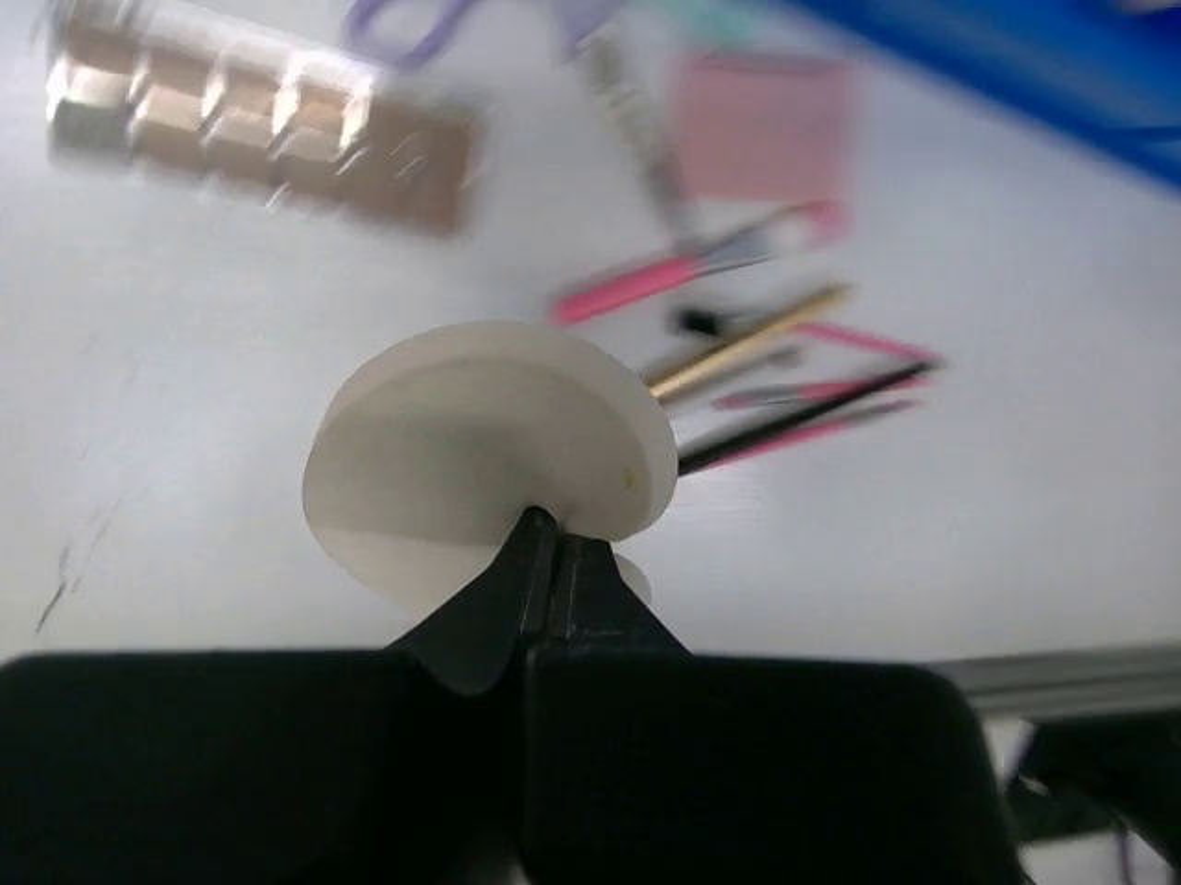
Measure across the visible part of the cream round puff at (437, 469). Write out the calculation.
Real size ≈ 7.6 cm
Edge pixels: (307, 519), (647, 389)
Size in the image = √((647 - 307)² + (519 - 389)²) = 364 px
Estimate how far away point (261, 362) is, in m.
0.269
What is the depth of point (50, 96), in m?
0.224
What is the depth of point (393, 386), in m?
0.138
